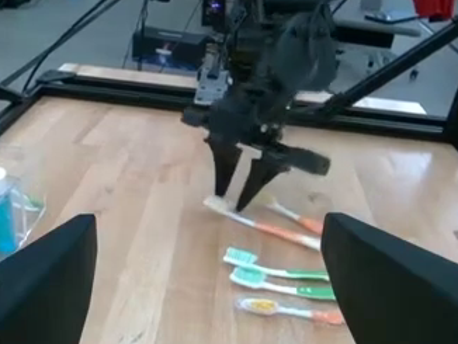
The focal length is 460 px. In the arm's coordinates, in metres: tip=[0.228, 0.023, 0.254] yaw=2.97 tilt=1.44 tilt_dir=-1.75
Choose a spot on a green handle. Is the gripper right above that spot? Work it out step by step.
Green handle: at (316, 292)
Spot straight below the gripper: below the picture
Offset right in the picture: about 0.148 m
Offset up in the picture: about 0.240 m
Picture right, in the arm's axes = (cos(yaw), sin(yaw)) = (cos(2.97), sin(2.97)) = (-0.985, 0.171)
Picture up, in the arm's axes = (-sin(yaw), cos(yaw)) = (-0.171, -0.985)
Move = offset right * picture right + offset up * picture up = 0.148 * (-0.985, 0.171) + 0.240 * (-0.171, -0.985) = (-0.187, -0.211) m
Goal = tip + move = (0.228, 0.023) + (-0.187, -0.211) = (0.041, -0.188) m
Distance to move = sqrt((-0.187)^2 + (-0.211)^2) = 0.282 m
Lined up (within 0.02 m)? 0.282 >= 0.02, so no
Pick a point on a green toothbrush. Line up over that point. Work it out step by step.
Green toothbrush: at (238, 257)
Spot straight below the gripper: below the picture
Offset right in the picture: about 0.077 m
Offset up in the picture: about 0.284 m
Picture right, in the arm's axes = (cos(yaw), sin(yaw)) = (cos(2.97), sin(2.97)) = (-0.985, 0.171)
Picture up, in the arm's axes = (-sin(yaw), cos(yaw)) = (-0.171, -0.985)
Move = offset right * picture right + offset up * picture up = 0.077 * (-0.985, 0.171) + 0.284 * (-0.171, -0.985) = (-0.124, -0.267) m
Goal = tip + move = (0.228, 0.023) + (-0.124, -0.267) = (0.104, -0.244) m
Distance to move = sqrt((-0.124)^2 + (-0.267)^2) = 0.294 m
Lined up to begin with (within 0.02 m)? 0.294 >= 0.02, so no
